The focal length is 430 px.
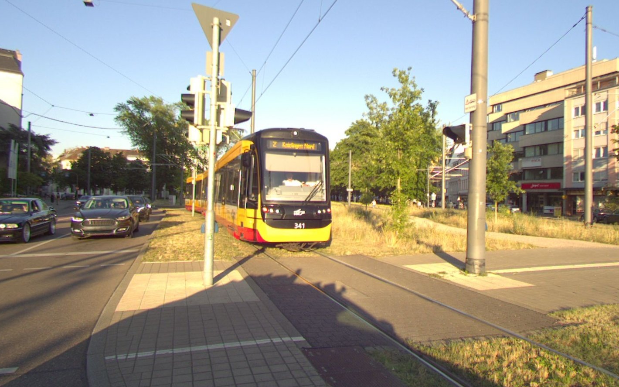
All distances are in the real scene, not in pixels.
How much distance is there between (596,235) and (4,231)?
19.9m

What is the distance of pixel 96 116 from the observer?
44.7 metres

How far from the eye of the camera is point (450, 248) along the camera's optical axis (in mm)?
12483

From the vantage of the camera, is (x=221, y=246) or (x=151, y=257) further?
(x=221, y=246)

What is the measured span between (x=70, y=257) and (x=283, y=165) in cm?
563

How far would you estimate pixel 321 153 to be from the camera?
12128mm

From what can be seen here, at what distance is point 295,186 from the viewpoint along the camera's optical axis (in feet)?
41.6

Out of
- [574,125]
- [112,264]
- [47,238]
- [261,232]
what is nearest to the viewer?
[112,264]

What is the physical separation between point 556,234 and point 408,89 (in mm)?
9069

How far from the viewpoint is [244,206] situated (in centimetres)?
1240

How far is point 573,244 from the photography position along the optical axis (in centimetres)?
1407

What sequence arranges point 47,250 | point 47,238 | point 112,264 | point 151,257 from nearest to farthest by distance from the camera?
point 112,264 < point 151,257 < point 47,250 < point 47,238

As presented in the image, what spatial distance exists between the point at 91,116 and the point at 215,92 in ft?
140

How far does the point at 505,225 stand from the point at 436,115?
34.0ft

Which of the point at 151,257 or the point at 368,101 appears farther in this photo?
the point at 368,101

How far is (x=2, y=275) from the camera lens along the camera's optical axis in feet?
27.6

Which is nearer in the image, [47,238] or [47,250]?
[47,250]

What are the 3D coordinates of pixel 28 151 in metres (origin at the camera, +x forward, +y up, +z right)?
(64.71, 6.00, -40.86)

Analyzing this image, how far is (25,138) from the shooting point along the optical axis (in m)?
66.6

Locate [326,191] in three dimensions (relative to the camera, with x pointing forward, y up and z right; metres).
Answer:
(12.64, 0.06, 0.50)

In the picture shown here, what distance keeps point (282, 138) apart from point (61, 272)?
590 cm

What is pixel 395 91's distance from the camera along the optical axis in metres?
14.2

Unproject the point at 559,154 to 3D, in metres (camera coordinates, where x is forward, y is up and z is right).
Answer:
(68.69, 6.12, 40.38)
